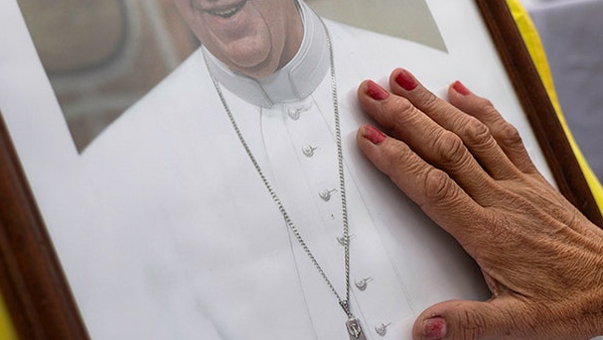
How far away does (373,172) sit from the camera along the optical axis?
737 millimetres

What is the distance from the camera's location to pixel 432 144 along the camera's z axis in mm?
739

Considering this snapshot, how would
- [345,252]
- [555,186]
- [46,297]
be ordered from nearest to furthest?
1. [46,297]
2. [345,252]
3. [555,186]

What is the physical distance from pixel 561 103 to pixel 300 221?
83 cm

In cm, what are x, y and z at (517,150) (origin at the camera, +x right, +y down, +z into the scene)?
(18, -2, 79)

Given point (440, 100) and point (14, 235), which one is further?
point (440, 100)

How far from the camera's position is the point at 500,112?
835mm

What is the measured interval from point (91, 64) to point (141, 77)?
3 centimetres

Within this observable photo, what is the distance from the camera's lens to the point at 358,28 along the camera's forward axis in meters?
0.78

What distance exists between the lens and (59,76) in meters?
0.62

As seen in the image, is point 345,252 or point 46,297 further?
point 345,252

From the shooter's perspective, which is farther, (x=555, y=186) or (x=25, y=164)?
(x=555, y=186)

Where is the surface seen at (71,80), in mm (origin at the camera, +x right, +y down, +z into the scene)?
(-145, -57, 624)

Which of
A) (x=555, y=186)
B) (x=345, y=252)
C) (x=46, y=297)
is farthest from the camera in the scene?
(x=555, y=186)

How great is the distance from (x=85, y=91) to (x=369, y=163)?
22 centimetres

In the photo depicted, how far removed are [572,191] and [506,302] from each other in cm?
16

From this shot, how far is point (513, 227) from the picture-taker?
2.42ft

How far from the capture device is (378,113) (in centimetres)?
75

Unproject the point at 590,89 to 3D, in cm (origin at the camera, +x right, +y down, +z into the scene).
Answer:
(41, -11, 138)

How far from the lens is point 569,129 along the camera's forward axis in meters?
1.38

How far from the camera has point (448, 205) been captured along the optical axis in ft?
2.40

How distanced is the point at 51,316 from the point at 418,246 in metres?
0.28

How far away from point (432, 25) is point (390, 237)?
0.21 metres
